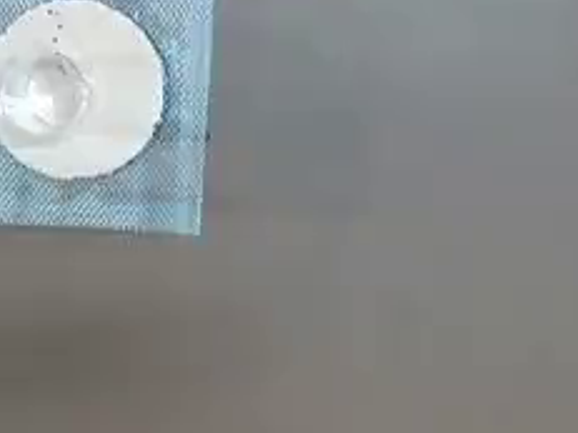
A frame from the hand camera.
Is the width of the round beige disc smaller than 0.16 metres?
[A] Yes
[B] No
[A]
left or right: which way must the round beige disc shift to be centred horizontally in the frame?
[A] right
[B] left
[A]
